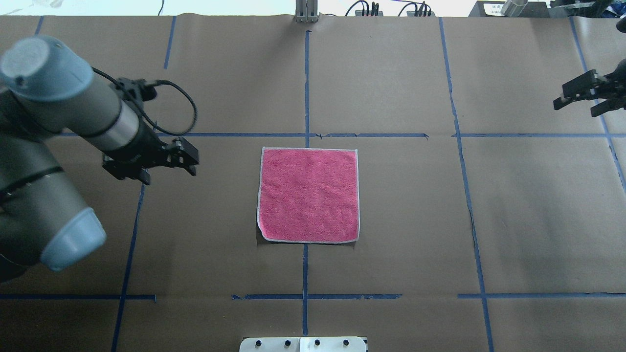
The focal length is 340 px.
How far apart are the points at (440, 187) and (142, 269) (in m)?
0.728
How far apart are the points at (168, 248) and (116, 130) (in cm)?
39.9
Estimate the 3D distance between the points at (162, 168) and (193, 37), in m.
0.415
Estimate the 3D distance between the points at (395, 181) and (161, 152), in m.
0.541
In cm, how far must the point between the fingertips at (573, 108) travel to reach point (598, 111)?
4.7
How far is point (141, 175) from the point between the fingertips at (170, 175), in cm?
5.0
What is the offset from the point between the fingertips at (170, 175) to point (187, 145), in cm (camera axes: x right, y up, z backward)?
5.9, 5.2, 7.2
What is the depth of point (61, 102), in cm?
39.5
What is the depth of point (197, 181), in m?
0.853
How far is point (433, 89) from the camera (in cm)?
94.6
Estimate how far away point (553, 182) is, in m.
0.854
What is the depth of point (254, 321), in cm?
73.7
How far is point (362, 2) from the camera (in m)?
1.139
